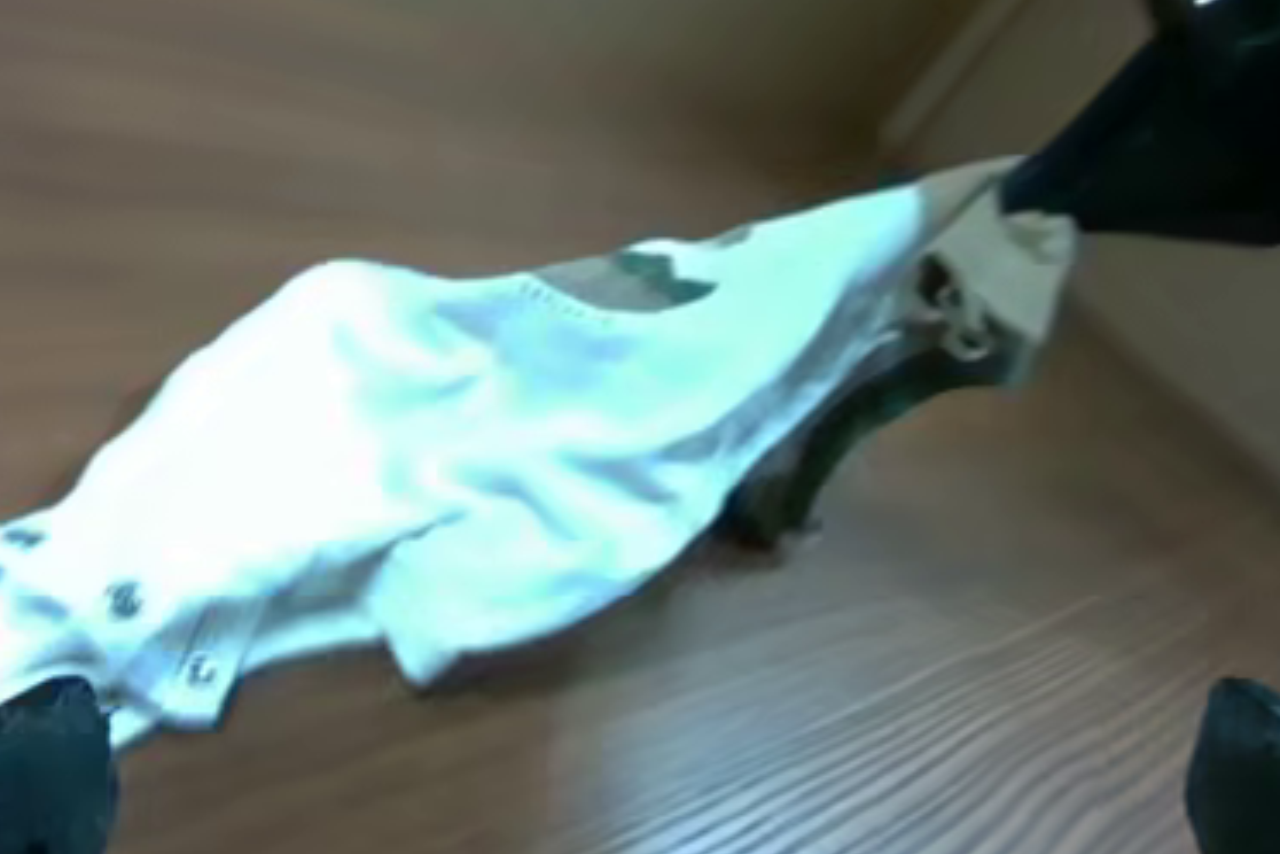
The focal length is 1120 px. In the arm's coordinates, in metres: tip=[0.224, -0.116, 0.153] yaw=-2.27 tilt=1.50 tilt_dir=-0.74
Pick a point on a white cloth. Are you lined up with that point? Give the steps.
White cloth: pixel (438, 452)
Spot straight below the gripper: below the picture
Error right in the picture: about 0.001 m
Error up in the picture: about 0.201 m
Picture right, in the arm's axes = (cos(yaw), sin(yaw)) = (cos(-2.27), sin(-2.27)) = (-0.644, -0.765)
Picture up, in the arm's axes = (-sin(yaw), cos(yaw)) = (0.765, -0.644)
Move = error right * picture right + error up * picture up = 0.001 * (-0.644, -0.765) + 0.201 * (0.765, -0.644) = (0.153, -0.130) m
New position = tip + move = (0.224, -0.116) + (0.153, -0.130) = (0.377, -0.246) m
Length of the move = sqrt(0.153^2 + (-0.130)^2) = 0.201 m
Lined up (within 0.02 m)? 0.201 >= 0.02, so no
